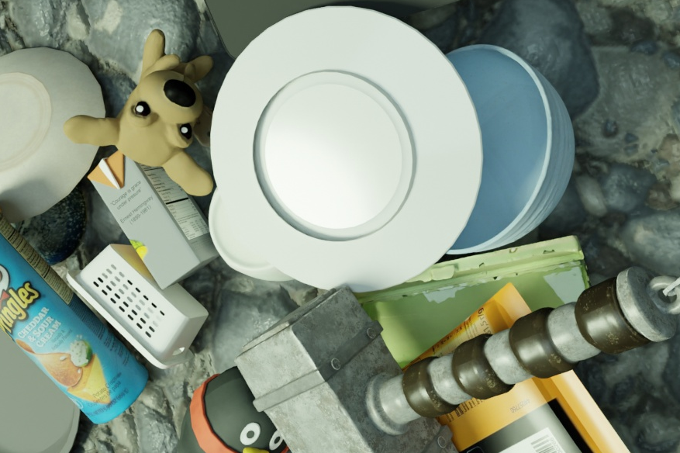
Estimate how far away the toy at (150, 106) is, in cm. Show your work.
Edges: (64, 123), (213, 190)
Physical size ≈ 13.9 cm
Size in the image = √((213 - 64)² + (190 - 123)²) = 163 px
Focal length ≈ 710 px
Depth = focal length · physical size / size in the image = 710 · 13.9 / 163 = 60.5 cm
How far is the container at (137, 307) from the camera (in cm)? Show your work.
Edges: (89, 262), (191, 356)
Physical size ≈ 12.9 cm
Size in the image = √((191 - 89)² + (356 - 262)²) = 139 px
Depth = focal length · physical size / size in the image = 710 · 12.9 / 139 = 65.9 cm
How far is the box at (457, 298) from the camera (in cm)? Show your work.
Edges: (382, 329), (583, 253)
Physical size ≈ 16.9 cm
Size in the image = √((583 - 382)² + (329 - 253)²) = 215 px
Depth = focal length · physical size / size in the image = 710 · 16.9 / 215 = 55.8 cm
